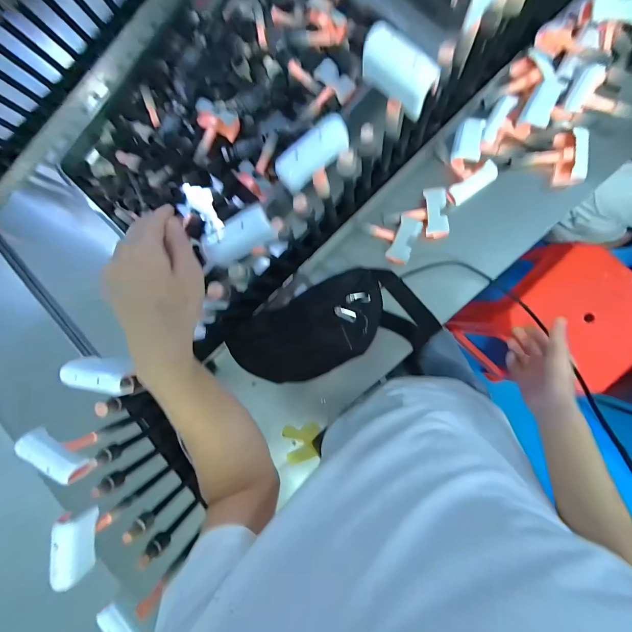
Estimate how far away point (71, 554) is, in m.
0.35
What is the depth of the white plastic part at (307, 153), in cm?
31.1
